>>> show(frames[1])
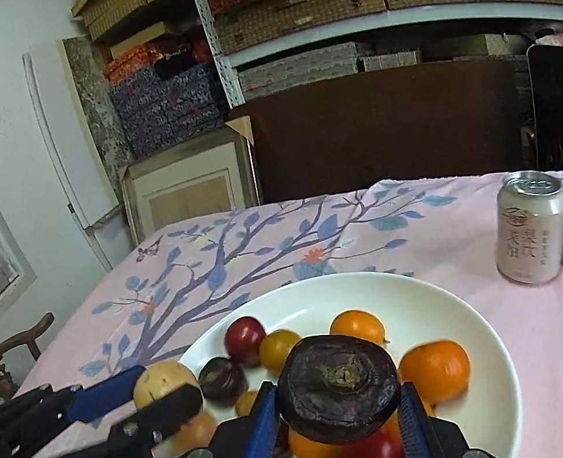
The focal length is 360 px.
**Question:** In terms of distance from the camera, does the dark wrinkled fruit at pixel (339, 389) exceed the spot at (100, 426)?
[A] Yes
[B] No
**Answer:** B

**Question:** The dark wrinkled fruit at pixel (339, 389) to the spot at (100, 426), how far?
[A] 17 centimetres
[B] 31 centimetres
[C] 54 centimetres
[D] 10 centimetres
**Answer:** B

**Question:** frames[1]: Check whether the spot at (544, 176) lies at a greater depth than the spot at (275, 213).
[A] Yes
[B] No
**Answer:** B

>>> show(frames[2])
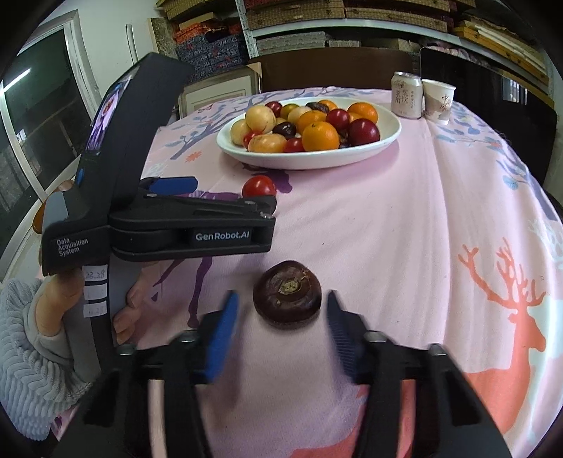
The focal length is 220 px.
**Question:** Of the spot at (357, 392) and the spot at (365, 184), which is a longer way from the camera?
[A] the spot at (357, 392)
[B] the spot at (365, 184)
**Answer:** B

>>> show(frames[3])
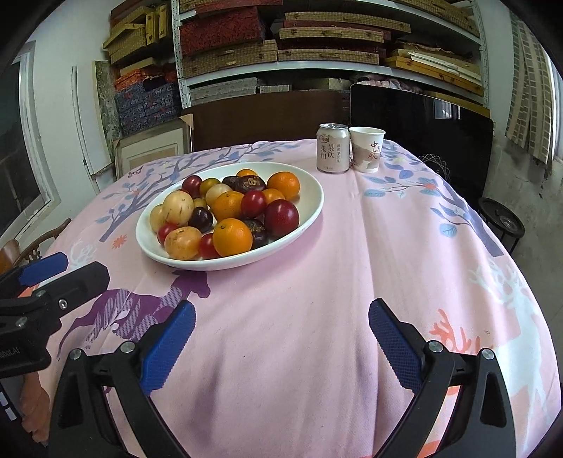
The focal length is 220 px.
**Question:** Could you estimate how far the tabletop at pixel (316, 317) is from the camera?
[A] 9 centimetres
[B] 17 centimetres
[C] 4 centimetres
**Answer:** B

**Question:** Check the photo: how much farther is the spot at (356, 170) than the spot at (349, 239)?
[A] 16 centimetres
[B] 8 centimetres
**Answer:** A

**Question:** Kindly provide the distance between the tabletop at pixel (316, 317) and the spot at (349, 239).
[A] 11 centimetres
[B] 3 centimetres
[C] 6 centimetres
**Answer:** A

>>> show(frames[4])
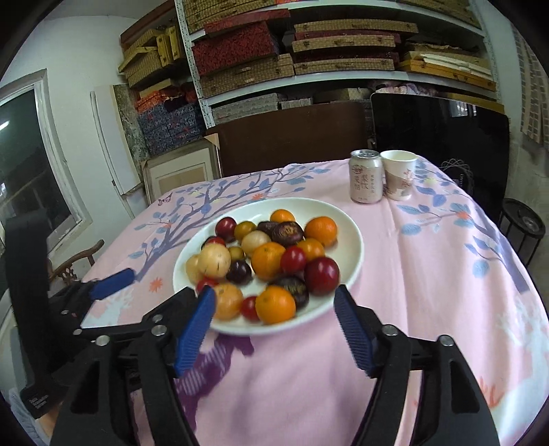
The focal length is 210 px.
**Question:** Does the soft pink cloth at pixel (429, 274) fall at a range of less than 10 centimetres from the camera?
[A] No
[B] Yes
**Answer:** A

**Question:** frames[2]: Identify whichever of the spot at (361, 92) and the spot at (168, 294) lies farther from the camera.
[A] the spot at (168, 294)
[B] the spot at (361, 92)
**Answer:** B

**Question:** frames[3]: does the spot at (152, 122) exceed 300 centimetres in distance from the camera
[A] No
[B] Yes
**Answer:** A

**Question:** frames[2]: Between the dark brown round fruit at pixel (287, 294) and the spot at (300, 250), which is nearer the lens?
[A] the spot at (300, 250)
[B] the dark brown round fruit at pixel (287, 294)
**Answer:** B

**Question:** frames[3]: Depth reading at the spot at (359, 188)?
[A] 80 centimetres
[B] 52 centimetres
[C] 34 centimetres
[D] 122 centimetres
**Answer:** C

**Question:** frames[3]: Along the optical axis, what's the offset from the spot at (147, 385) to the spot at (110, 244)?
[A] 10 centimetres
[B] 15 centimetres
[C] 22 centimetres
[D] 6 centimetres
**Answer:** C

